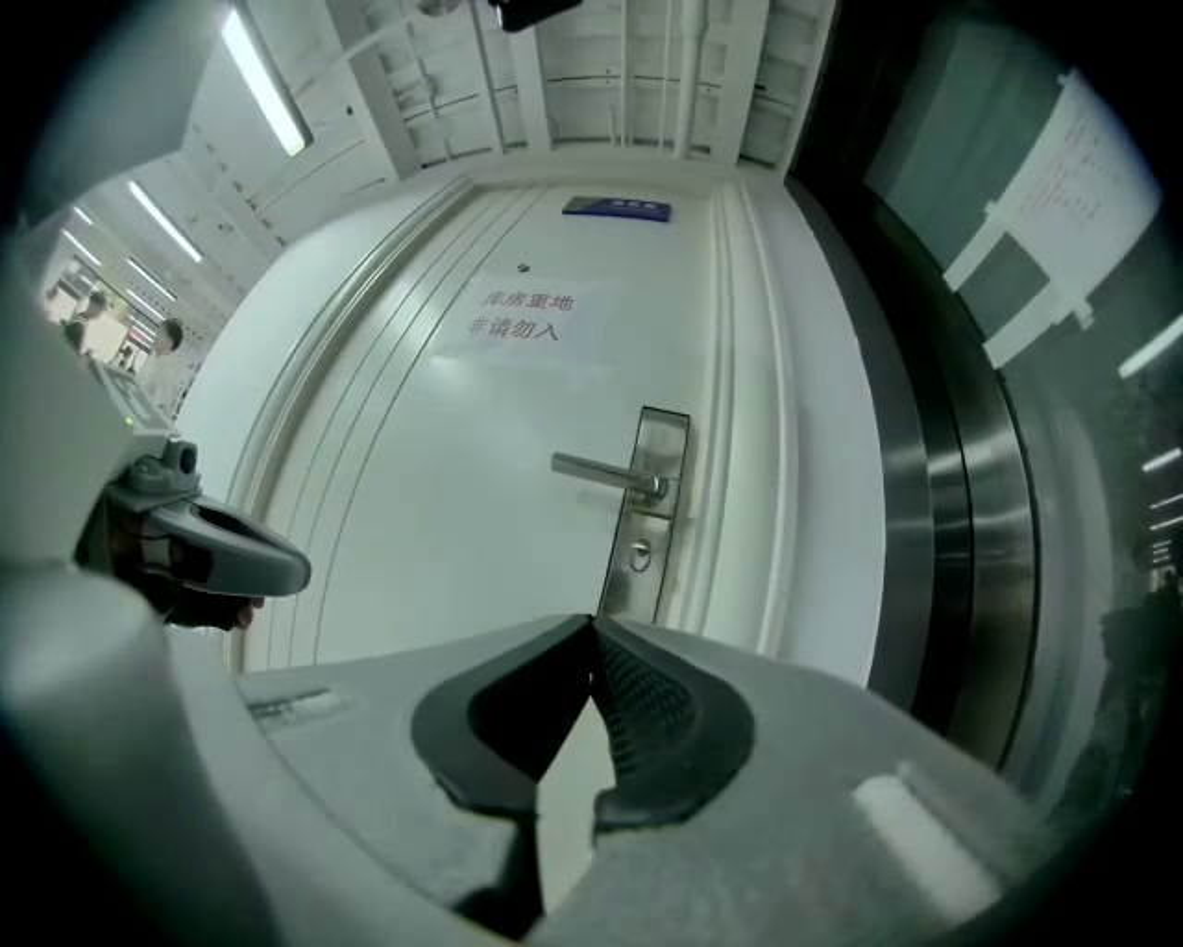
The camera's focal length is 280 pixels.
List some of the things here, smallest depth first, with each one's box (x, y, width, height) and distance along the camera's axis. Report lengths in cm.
- white door: [246, 185, 464, 485]; 38.6 cm
- white paper sign: [436, 276, 181, 92]; 47.3 cm

